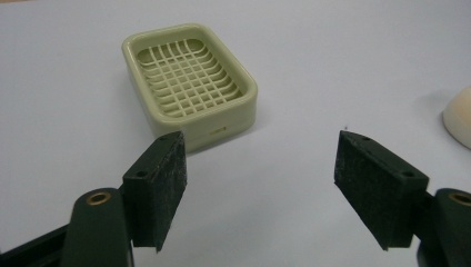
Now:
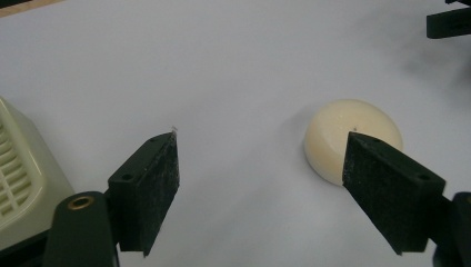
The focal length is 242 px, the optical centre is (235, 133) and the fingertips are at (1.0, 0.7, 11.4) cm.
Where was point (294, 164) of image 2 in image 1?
[434, 129]
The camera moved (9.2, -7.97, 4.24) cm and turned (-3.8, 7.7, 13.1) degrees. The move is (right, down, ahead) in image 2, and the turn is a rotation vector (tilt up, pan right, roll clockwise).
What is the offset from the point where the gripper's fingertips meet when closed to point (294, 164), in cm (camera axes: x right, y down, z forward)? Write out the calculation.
Same point in image 1: (434, 129)
Lens distortion: small
With the camera's turn undone = (434, 129) rotated by (3.8, -7.7, -13.1) degrees = (379, 76)
Shift in y = 76 − 164 = -88 px
Pixels from centre = 76 − 133 = -57 px
Depth = (focal length × move down − pixels from centre × move ahead) ÷ shift = (242 × (-7.97) − (-57) × 4.24) ÷ (-88) = (-1928.74 − (-241.68)) ÷ (-88) = -1687.06 ÷ (-88) = 19.2 cm
Right of the camera = (x − centre x) × depth ÷ focal length = (294 − 235) × 19.2 ÷ 242 = 4.7 cm
Down from the camera = (y − centre y) × depth ÷ focal length = (164 − 133) × 19.2 ÷ 242 = 2.5 cm
From the fingertips = (right, down, depth) − fingertips = (4.7, 2.5, 19.2) − (1.0, 0.7, 11.4) = (3.7, 1.8, 7.8) cm
Between the fingers? no
